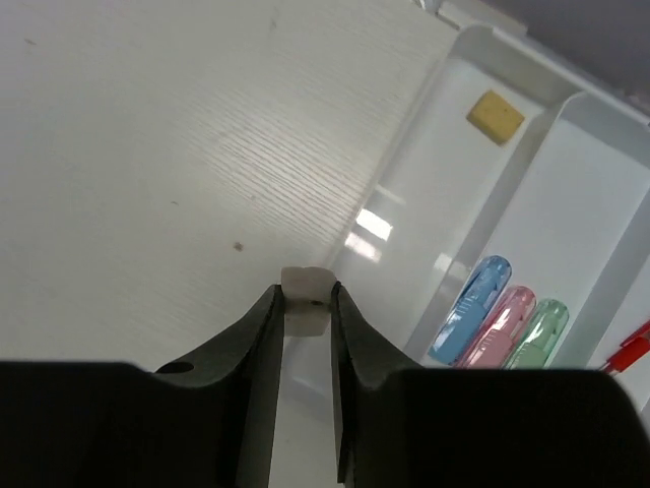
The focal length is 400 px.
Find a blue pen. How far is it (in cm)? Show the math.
Location: (485, 284)
Edges: (439, 361), (501, 257)
Span in the image = sqrt((501 - 439)^2 + (361 - 257)^2) = 121 px
Physical span: about 8.5 cm
Distance from the camera = focal length * physical span / span in the image = 400 * 8.5 / 121 = 28.1 cm
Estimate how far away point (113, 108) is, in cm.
28.3
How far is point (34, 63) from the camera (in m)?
0.28
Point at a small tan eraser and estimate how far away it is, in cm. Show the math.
Location: (493, 116)
Edges: (477, 103), (514, 133)
Span in the image = sqrt((514 - 477)^2 + (133 - 103)^2) = 48 px
Physical span: about 3.3 cm
Distance from the camera = focal length * physical span / span in the image = 400 * 3.3 / 48 = 27.5 cm
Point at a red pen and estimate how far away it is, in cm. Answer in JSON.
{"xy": [626, 356], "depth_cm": 28.7}
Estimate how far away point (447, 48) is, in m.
0.28
